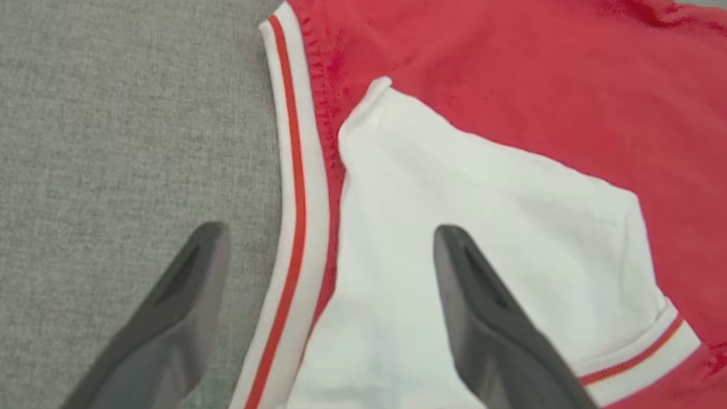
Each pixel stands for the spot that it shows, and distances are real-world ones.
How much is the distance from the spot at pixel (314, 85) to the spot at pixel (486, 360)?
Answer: 13.4 centimetres
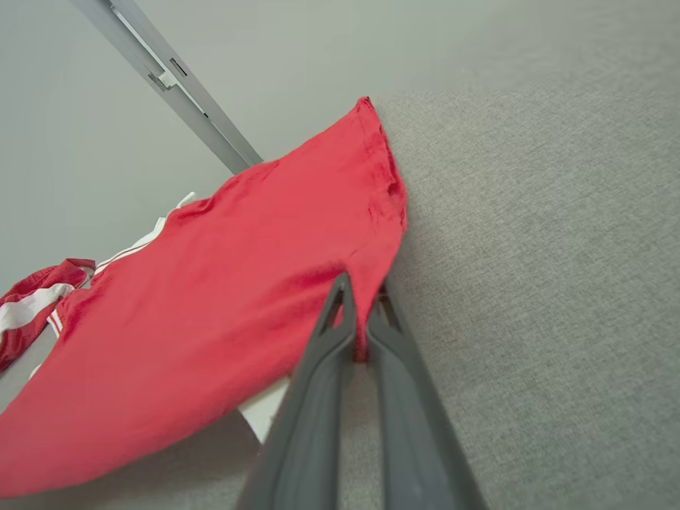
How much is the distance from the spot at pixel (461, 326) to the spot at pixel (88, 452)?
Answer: 21.3 centimetres
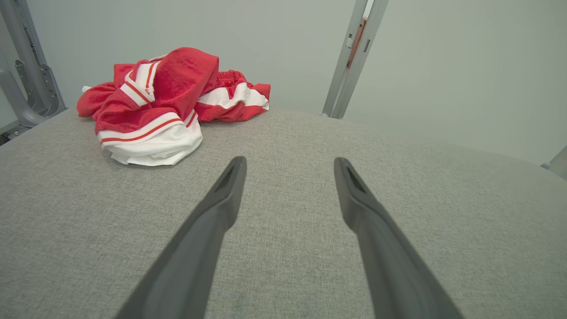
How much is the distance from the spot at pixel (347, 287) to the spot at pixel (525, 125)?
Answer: 106.6 centimetres
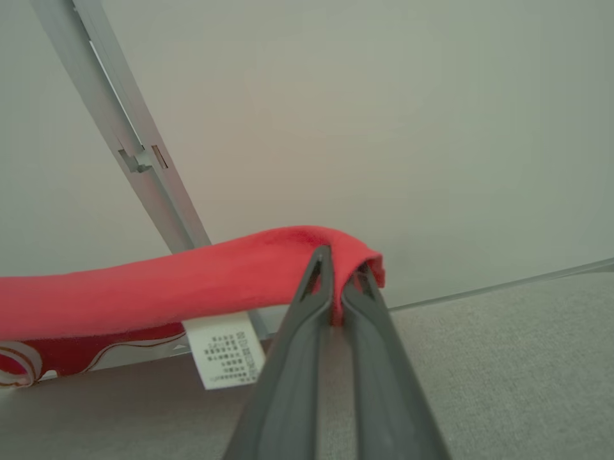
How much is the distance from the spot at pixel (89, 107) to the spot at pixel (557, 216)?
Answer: 79.9 centimetres
